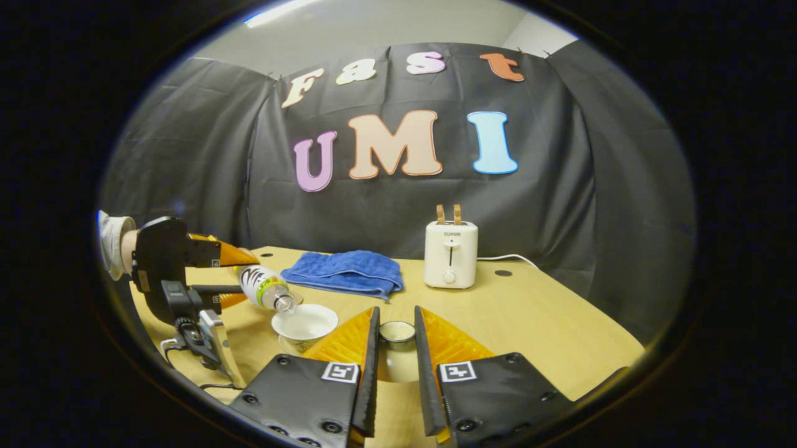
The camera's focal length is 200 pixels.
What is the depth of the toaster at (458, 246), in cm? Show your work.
Actual size ≈ 12.5 cm
Edges: (424, 246), (477, 247)
Size in the image = √((477 - 424)² + (247 - 246)²) = 53 px
Distance = focal length × actual size / size in the image = 200 × 12.5 / 53 = 47.2 cm
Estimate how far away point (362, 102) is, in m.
0.729
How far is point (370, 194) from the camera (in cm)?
78.9
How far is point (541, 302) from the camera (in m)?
0.333
